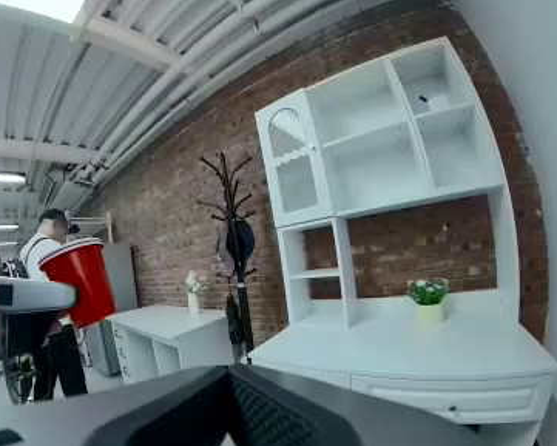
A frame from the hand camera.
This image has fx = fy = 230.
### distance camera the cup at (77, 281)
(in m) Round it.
Its depth is about 0.17 m.

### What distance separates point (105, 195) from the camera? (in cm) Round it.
Point (105, 195) sits about 286 cm away.

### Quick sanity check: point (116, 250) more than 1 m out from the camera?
Yep.

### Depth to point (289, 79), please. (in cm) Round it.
Point (289, 79) sits about 152 cm away.

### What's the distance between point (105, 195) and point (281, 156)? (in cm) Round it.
They're about 305 cm apart.

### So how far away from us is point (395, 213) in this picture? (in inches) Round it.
Point (395, 213) sits about 48 in away.

